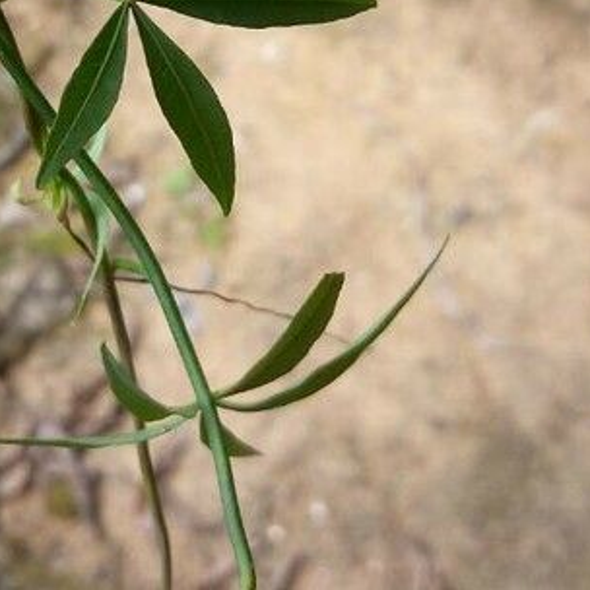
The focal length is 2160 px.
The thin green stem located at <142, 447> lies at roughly 18.0 inches from the camera.
